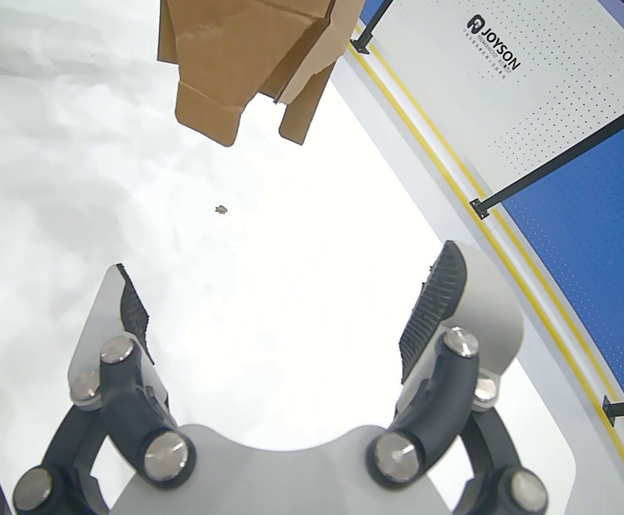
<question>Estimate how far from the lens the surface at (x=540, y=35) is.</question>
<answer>4.8 ft</answer>
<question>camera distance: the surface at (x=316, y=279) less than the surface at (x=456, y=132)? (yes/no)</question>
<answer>Yes</answer>
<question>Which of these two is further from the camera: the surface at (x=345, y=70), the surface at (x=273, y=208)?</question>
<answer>The surface at (x=345, y=70)</answer>
